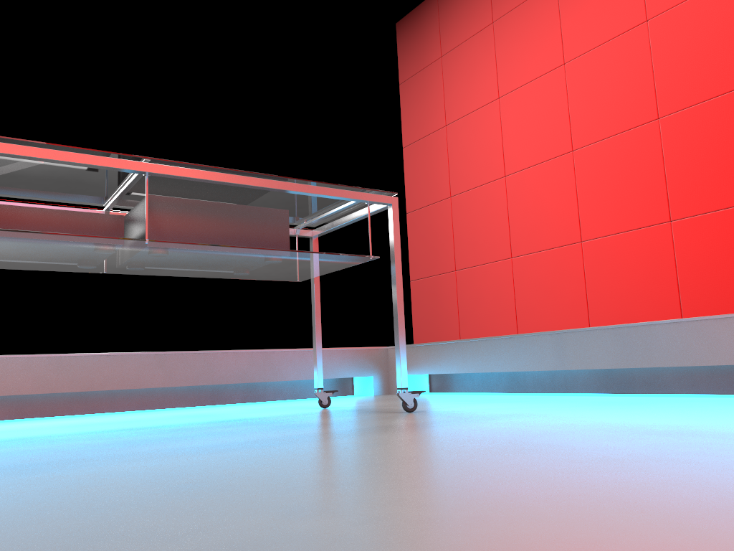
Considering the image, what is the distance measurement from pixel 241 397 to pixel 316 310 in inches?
37.9

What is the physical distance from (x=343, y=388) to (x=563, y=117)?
1912 mm

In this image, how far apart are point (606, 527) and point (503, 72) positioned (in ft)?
12.2

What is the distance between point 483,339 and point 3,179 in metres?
1.93

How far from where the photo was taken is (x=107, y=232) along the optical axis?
5.48ft

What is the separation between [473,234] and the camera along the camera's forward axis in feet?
13.3

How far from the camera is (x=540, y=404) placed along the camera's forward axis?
2.02 meters

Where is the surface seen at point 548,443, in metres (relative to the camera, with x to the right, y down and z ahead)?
(0.31, 0.28, 1.07)

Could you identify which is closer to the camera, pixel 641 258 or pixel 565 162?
pixel 641 258

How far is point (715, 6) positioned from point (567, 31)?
0.82m

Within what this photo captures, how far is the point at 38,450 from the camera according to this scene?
133 cm

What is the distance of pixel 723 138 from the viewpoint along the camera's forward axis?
276 cm

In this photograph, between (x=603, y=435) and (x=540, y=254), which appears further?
(x=540, y=254)

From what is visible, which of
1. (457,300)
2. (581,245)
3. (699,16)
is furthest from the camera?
(457,300)

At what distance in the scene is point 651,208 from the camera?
303 centimetres

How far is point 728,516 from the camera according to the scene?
533 millimetres

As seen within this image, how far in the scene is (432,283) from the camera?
437 centimetres

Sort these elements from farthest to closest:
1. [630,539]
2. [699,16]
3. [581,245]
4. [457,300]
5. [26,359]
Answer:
[457,300] → [581,245] → [699,16] → [26,359] → [630,539]

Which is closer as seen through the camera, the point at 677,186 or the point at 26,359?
the point at 26,359

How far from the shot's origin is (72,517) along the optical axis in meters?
0.65

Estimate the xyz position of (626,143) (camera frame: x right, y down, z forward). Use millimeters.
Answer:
(1290, -657, 3157)

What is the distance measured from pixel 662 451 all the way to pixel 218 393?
8.08ft

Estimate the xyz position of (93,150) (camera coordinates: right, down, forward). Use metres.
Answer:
(-0.66, -0.30, 1.53)
